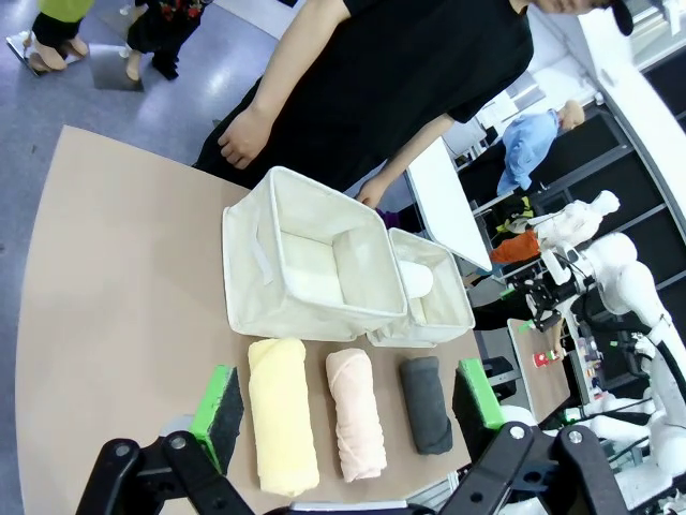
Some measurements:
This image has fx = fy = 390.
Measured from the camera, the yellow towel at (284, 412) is 47 cm away.
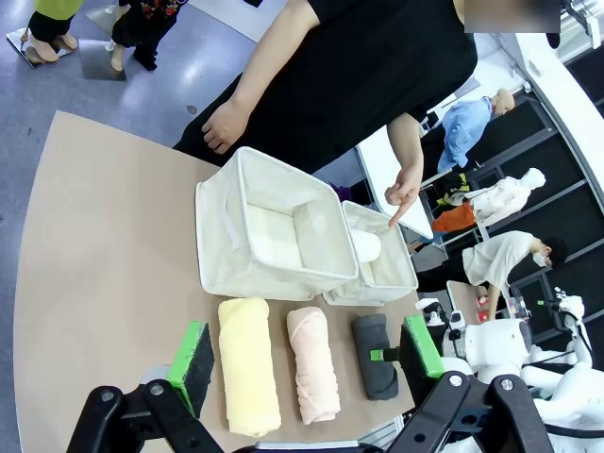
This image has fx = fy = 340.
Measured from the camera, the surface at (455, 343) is 61 cm away.
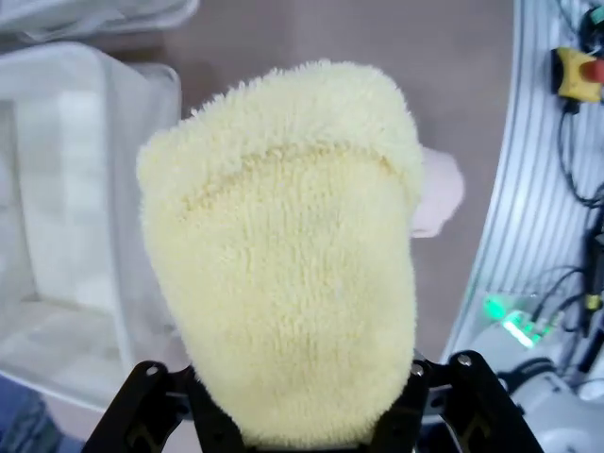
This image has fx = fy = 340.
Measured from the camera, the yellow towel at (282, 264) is 7 cm away.
